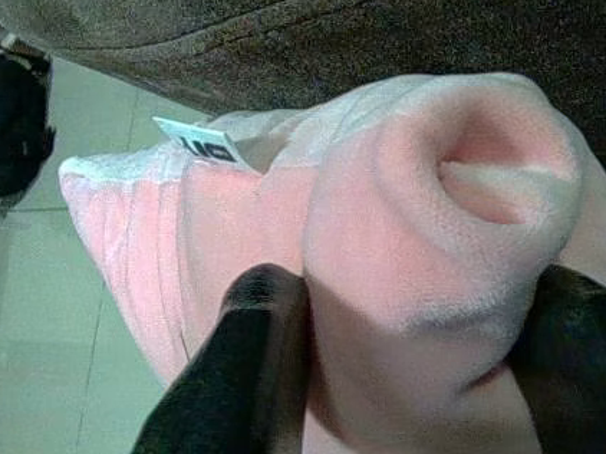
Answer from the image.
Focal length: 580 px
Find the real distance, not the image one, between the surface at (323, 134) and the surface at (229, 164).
approx. 3.1 cm
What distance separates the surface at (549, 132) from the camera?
approx. 8.4 cm
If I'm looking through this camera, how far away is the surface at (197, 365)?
approx. 7.1 cm
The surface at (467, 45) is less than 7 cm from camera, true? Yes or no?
no
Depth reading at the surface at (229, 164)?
approx. 15.3 cm
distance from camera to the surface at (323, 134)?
approx. 13.4 cm
